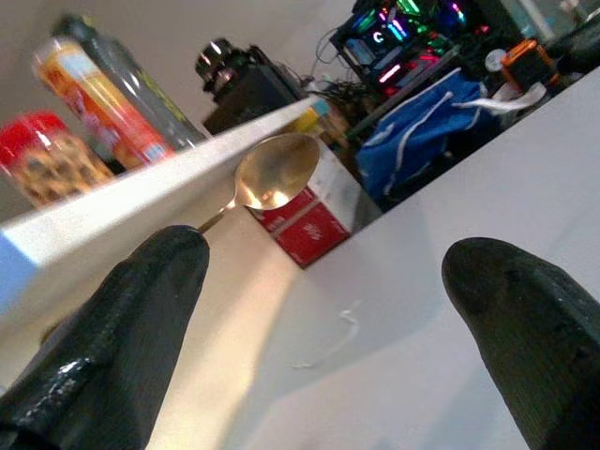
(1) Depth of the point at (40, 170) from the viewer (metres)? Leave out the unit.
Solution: 0.440
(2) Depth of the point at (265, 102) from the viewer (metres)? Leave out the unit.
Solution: 0.939
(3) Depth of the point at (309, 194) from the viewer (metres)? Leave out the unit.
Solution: 0.827
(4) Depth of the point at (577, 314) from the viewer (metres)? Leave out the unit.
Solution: 0.062
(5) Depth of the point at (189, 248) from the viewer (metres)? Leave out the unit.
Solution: 0.088
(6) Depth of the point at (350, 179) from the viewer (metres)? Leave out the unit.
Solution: 1.049
